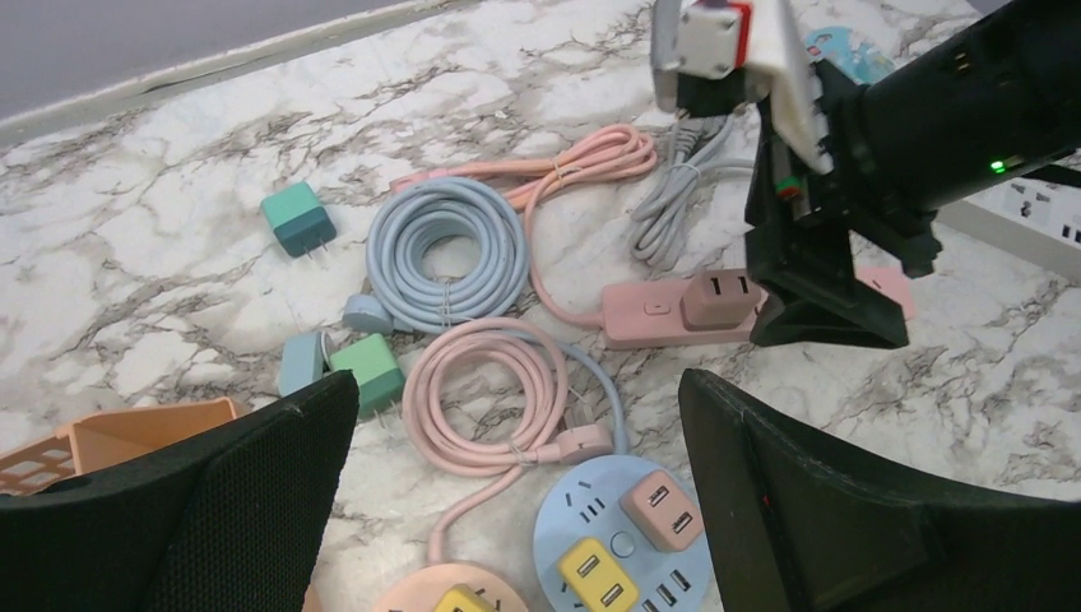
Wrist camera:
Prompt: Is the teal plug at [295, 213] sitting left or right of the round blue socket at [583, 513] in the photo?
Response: Left

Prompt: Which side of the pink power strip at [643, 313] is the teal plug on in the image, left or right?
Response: Left

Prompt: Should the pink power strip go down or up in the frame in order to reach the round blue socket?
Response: Down

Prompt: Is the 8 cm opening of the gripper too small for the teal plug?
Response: No

